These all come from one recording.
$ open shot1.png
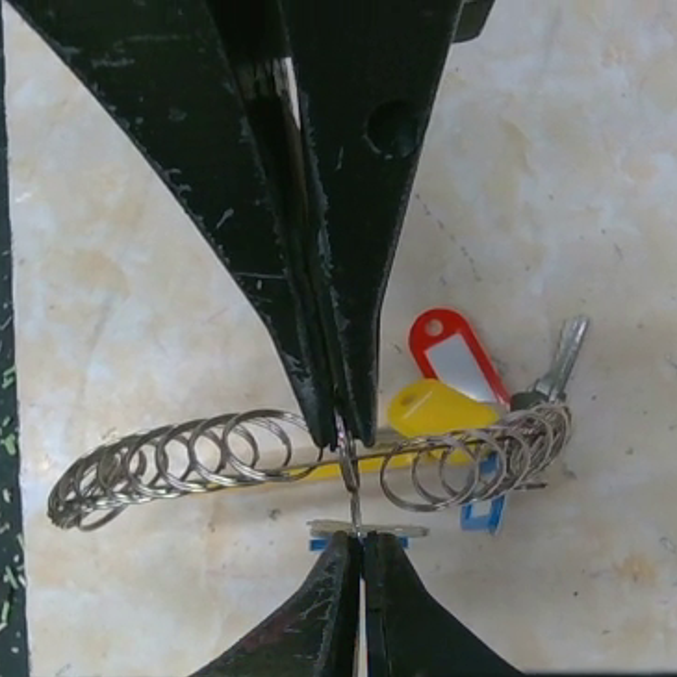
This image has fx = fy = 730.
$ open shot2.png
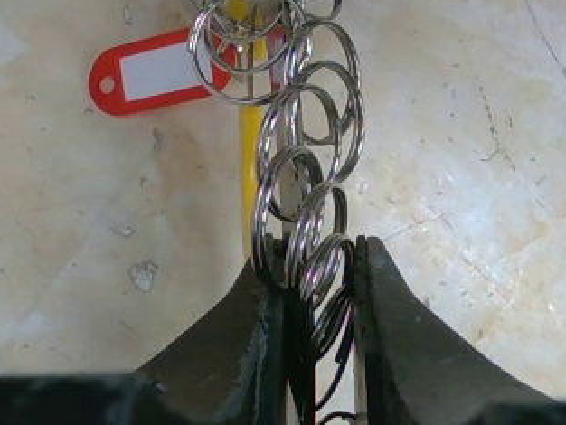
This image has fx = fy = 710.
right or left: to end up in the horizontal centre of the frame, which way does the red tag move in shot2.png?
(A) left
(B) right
B

